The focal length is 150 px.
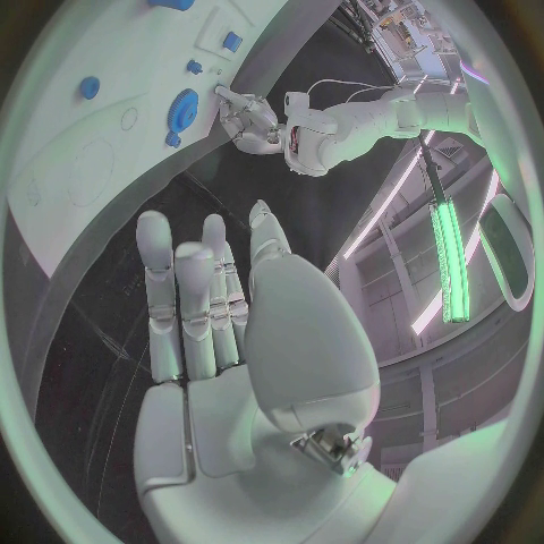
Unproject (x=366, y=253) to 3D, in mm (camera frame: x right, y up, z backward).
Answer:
(1918, 277, -2583)

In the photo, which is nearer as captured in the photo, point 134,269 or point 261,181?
point 134,269

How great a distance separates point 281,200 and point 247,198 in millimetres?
255

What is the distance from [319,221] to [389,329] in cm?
203.6

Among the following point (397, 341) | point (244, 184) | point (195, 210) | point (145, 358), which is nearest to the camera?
point (145, 358)

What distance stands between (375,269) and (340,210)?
197.4 centimetres

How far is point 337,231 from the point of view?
4.194 feet

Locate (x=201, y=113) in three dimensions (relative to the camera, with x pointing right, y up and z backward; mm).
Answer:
(-130, 250, -225)

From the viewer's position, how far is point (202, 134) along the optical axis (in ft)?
0.951

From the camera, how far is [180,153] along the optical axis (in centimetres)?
25.9

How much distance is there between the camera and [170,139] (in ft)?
0.599

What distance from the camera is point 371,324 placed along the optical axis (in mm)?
2241

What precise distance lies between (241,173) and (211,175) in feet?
0.658

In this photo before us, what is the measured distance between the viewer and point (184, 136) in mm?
227

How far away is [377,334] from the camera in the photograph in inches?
81.11

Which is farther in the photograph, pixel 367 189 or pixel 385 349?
pixel 385 349

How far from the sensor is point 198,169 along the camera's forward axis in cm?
78.9

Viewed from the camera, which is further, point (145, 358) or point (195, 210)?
point (195, 210)

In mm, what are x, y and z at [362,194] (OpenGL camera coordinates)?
(829, 538, -1123)

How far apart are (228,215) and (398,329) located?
2.684 metres

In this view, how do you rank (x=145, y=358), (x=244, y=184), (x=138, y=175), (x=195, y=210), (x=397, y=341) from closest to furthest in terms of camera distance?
1. (x=138, y=175)
2. (x=145, y=358)
3. (x=195, y=210)
4. (x=244, y=184)
5. (x=397, y=341)

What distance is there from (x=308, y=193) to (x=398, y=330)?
2.252m

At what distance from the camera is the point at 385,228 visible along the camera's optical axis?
225.8 cm
